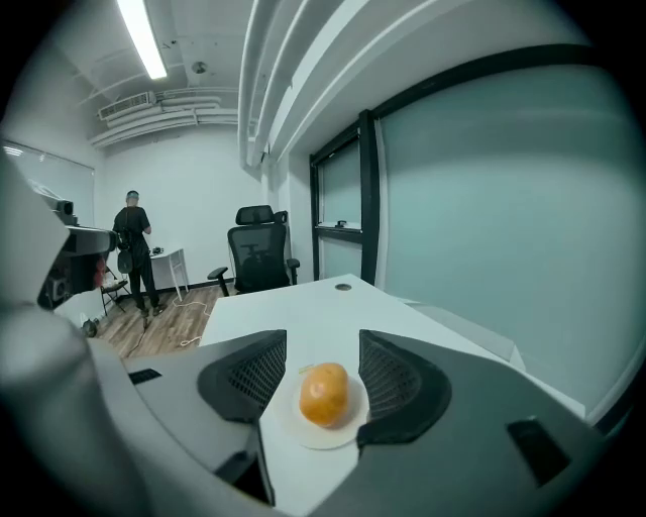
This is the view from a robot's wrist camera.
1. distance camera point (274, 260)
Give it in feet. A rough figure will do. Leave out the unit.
4
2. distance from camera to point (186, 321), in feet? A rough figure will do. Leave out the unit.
5
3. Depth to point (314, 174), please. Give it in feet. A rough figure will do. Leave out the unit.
5
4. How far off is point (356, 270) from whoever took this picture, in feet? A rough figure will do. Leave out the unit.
4
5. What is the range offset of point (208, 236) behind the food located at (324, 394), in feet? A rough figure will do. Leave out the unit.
7
